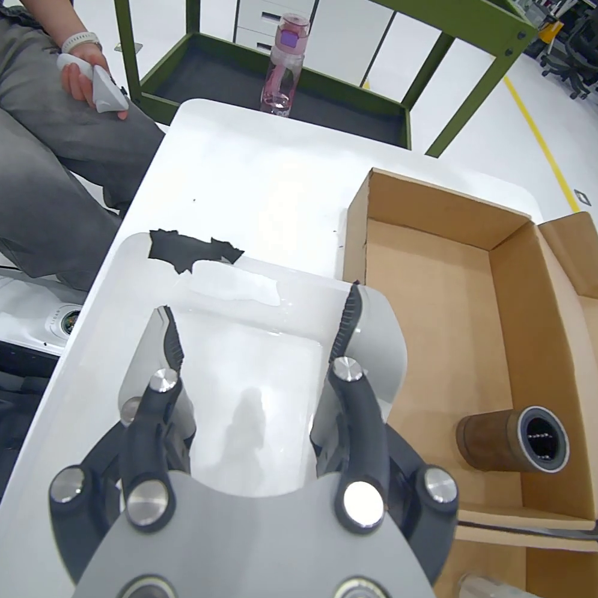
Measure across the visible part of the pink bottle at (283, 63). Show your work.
Physical span ≈ 7.3 cm
Opposite edges: (270, 61), (302, 68)
Apparent span = √((302 − 270)² + (68 − 61)²) = 33 px
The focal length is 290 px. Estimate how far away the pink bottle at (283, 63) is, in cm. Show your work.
Distance = focal length × physical span / apparent span = 290 × 7.3 / 33 = 64.2 cm
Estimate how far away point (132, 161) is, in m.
0.49
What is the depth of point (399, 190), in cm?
33.1
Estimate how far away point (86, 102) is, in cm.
44.4
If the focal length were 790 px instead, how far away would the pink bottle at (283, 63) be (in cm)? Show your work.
Distance = focal length × physical span / apparent span = 790 × 7.3 / 33 = 174.8 cm
